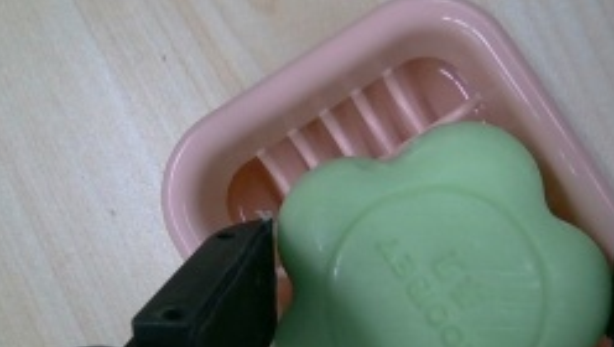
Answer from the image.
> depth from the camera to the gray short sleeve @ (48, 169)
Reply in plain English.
The camera can't see the gray short sleeve from here.
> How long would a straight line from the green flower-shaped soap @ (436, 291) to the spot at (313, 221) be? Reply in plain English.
About 2.6 centimeters, straight-line.
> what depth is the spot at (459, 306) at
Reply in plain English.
9.0 centimeters or so.
